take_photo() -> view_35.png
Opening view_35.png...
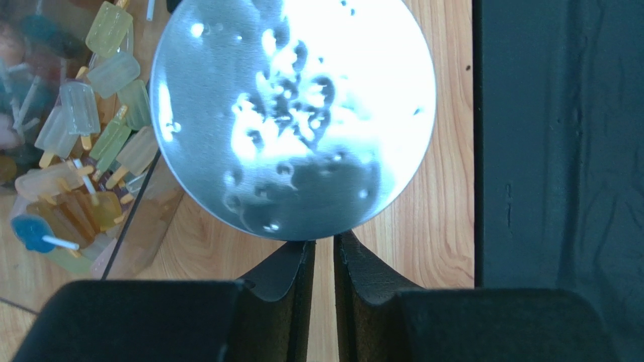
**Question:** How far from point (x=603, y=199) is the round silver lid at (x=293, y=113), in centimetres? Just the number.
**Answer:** 21.8

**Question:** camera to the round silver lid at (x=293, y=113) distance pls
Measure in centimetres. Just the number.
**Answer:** 10.1

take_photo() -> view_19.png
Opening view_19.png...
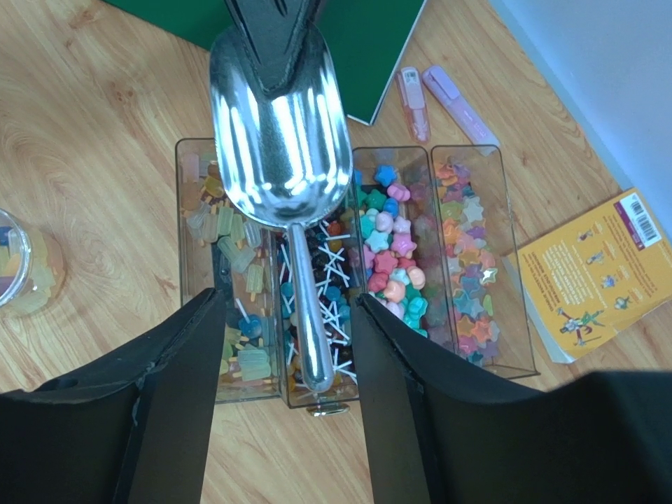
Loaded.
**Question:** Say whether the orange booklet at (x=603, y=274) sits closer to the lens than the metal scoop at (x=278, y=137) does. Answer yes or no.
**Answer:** no

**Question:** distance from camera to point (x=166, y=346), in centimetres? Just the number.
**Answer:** 9.2

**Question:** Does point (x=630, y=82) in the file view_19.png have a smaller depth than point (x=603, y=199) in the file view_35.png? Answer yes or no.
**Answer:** no

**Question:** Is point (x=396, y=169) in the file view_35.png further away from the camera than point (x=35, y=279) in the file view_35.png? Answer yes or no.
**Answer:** no

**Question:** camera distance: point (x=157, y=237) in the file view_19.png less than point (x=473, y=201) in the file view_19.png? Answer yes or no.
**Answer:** yes

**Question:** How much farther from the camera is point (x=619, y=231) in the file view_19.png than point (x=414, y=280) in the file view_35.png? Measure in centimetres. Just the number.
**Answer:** 34.1

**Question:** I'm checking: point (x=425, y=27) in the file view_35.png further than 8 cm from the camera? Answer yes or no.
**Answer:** yes

